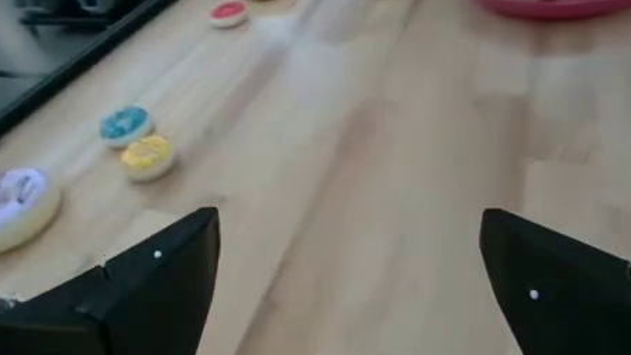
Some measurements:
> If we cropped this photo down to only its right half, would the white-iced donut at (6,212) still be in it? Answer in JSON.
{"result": "no"}
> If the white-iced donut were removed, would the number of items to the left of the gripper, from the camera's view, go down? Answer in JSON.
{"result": "yes"}
